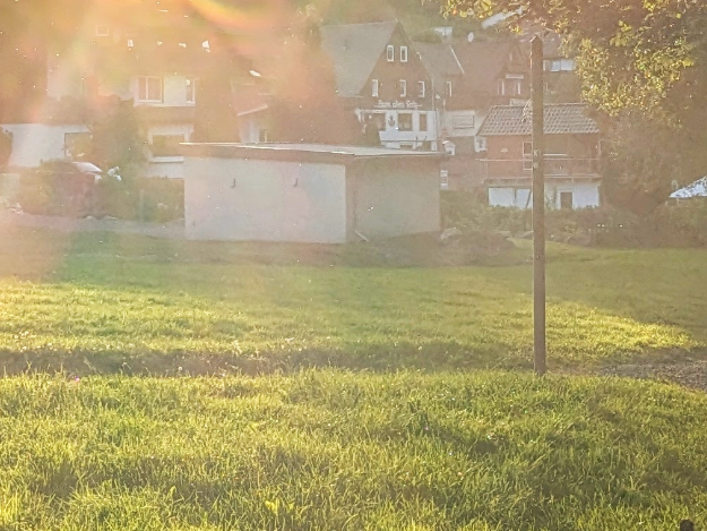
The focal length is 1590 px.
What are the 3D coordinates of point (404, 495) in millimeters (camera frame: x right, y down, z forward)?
(322, 1451, 9982)

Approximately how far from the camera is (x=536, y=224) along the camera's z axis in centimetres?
1702

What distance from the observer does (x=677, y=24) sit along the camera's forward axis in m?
27.0

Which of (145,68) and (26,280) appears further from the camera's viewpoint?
(145,68)

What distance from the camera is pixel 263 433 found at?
12125mm

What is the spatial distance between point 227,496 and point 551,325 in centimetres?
1576

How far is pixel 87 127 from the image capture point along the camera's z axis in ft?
229

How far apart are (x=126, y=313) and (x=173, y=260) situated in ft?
45.9

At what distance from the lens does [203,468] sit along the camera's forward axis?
1055 centimetres

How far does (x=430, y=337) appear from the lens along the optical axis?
21.8 metres

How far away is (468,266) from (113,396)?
2772 cm

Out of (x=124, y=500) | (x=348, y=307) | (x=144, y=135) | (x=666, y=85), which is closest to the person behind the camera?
(x=124, y=500)

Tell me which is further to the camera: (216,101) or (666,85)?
(216,101)

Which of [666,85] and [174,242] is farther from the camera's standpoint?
[174,242]

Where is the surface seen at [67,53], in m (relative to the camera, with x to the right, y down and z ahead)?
(-12.59, -9.31, 72.28)

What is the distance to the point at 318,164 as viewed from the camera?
142 feet

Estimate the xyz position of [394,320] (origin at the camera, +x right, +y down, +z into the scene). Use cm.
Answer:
(63, 85, 2441)

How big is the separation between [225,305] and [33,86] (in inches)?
1855

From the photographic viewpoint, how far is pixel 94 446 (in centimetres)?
1135

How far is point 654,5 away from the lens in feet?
75.3

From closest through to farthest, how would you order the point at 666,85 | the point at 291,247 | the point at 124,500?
the point at 124,500
the point at 666,85
the point at 291,247

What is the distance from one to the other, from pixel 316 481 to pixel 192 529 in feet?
5.13

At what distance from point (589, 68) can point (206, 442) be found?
85.8 ft
